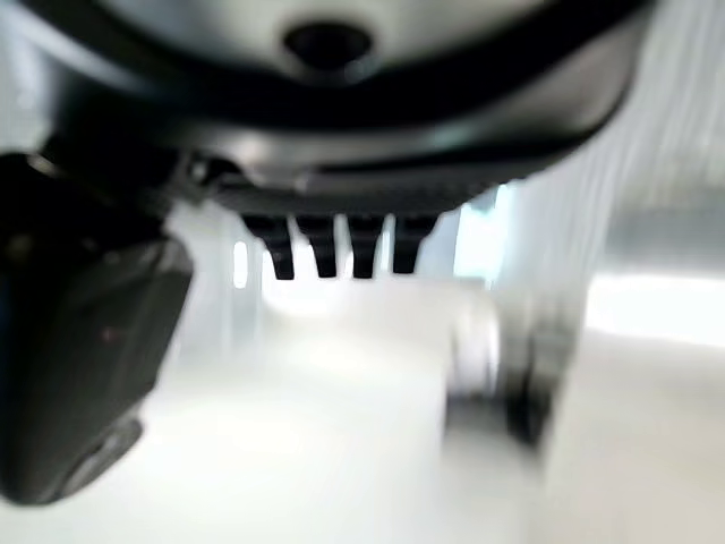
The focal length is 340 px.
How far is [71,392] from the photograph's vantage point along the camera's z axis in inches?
2.45

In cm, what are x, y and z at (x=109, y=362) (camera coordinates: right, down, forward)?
(-4.9, 1.5, 6.7)

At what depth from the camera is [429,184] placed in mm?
65

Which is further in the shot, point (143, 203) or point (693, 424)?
point (693, 424)

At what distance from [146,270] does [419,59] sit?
0.192ft

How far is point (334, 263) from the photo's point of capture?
141 mm

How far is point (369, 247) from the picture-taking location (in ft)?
0.441

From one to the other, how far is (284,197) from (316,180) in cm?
1.1

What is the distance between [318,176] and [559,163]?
0.144ft

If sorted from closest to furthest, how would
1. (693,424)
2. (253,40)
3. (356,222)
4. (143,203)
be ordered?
(253,40), (143,203), (356,222), (693,424)

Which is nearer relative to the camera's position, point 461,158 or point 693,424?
point 461,158

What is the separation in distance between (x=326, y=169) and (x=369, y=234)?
0.065 metres

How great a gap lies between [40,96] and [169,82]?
20mm

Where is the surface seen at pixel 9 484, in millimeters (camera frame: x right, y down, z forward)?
(-67, 38, 63)

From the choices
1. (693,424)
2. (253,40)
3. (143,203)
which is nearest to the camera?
(253,40)

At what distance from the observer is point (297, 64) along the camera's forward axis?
4.5cm

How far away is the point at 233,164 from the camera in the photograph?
0.203ft

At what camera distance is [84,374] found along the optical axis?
6.2cm

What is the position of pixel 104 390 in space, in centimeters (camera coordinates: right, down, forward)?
(-5.3, 2.2, 7.0)

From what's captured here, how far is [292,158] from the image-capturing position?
57 millimetres

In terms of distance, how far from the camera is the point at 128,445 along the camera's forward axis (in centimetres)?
9.2

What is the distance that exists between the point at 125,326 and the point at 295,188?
42 millimetres

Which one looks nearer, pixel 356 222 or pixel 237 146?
pixel 237 146
